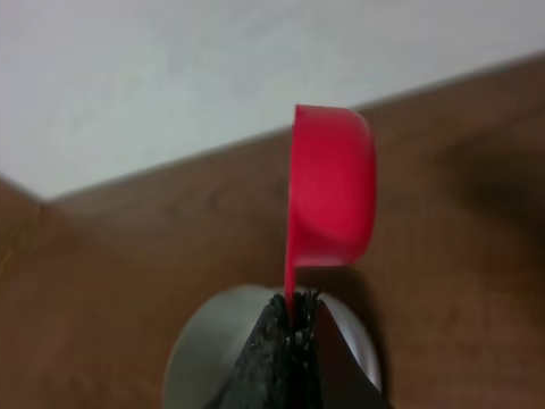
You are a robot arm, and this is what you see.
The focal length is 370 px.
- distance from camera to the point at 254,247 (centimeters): 43
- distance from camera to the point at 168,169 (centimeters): 65
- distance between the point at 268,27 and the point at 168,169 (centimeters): 34
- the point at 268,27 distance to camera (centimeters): 39
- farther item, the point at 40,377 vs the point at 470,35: point at 40,377
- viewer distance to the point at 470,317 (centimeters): 26
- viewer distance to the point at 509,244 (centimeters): 27
